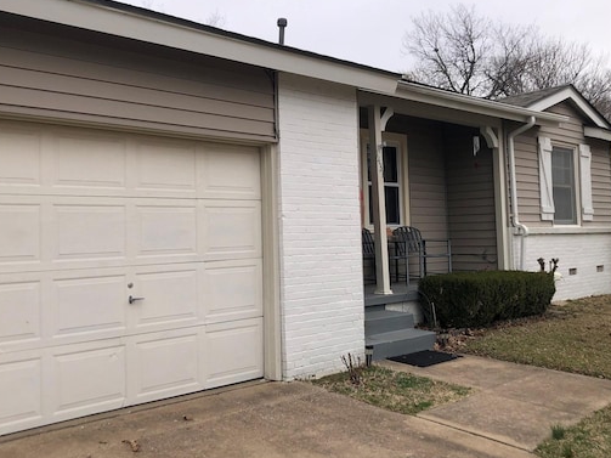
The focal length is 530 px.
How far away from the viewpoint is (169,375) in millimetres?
4376

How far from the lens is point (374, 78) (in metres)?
5.60

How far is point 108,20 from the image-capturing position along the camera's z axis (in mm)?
3678

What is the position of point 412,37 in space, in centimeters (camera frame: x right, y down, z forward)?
(555, -1002, 2797)

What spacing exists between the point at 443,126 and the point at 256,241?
526cm

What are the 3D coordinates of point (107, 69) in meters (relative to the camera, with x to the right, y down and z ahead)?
(-1.50, -1.20, 3.92)

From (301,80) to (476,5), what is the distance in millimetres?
26317

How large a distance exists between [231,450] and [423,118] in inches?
240

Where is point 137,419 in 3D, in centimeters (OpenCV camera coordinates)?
(-124, 140, 389)

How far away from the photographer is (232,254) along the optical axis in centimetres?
485

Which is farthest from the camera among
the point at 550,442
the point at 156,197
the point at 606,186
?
the point at 606,186

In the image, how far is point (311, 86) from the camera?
5293 mm

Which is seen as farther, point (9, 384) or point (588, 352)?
point (588, 352)

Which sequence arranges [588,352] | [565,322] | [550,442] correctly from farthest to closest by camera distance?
[565,322]
[588,352]
[550,442]

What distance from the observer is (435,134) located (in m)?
8.99

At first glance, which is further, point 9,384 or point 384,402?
point 384,402

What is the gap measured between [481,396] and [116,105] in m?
3.75

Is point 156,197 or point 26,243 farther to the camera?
point 156,197

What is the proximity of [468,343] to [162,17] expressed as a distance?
494 cm

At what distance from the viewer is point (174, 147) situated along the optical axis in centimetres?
447

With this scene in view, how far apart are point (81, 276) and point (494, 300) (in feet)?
17.6

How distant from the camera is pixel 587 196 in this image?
1016 centimetres

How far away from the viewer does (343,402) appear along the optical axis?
14.4ft
